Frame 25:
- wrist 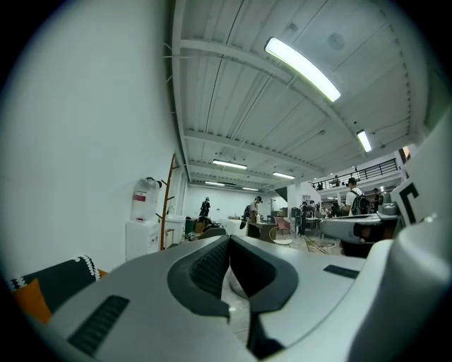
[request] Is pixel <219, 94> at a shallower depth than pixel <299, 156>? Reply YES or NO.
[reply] YES
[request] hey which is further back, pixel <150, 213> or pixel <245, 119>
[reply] pixel <245, 119>
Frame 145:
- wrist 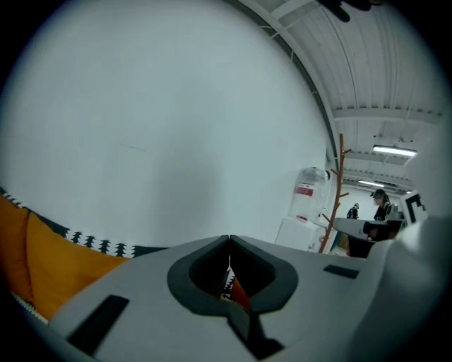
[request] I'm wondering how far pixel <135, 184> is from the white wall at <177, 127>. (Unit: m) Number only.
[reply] 0.26
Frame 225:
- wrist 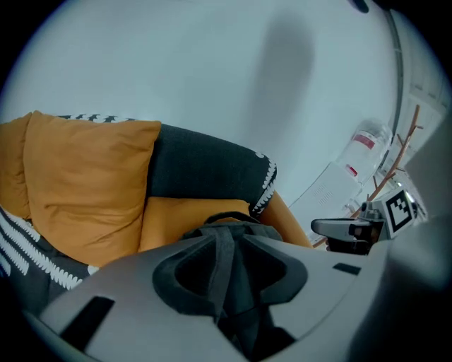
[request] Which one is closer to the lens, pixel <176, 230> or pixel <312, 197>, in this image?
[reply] pixel <176, 230>
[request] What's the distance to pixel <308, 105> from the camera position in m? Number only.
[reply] 0.32
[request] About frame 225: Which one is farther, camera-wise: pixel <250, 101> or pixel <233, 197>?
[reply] pixel <233, 197>
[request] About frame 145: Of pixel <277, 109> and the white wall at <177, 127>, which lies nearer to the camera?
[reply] white wall at <177, 127>
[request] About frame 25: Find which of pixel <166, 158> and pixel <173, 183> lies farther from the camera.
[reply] pixel <173, 183>
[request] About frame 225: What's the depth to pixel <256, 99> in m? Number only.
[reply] 0.28
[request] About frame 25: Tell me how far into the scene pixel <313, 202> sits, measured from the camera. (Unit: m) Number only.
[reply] 4.82
